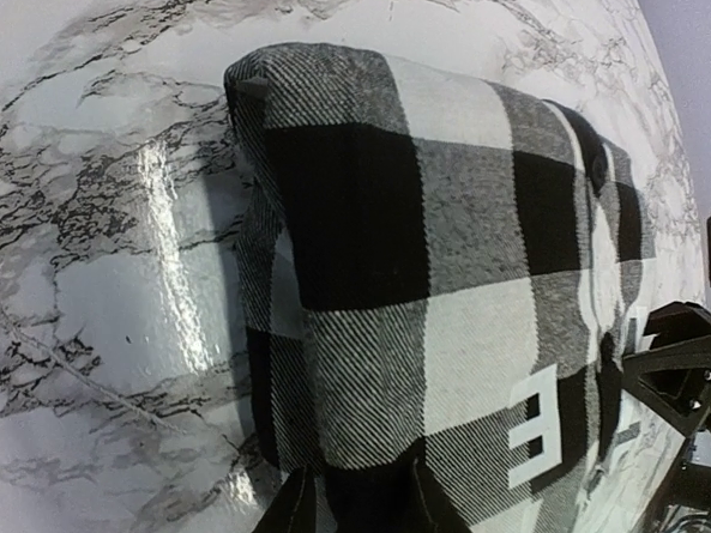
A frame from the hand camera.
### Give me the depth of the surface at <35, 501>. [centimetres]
8.3 centimetres.

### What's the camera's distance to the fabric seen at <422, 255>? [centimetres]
9.1 centimetres.

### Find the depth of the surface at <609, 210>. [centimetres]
14.9 centimetres.

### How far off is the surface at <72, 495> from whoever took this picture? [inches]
3.5 inches.

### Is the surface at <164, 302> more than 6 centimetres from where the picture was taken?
Yes.

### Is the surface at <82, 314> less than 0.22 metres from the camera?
Yes.

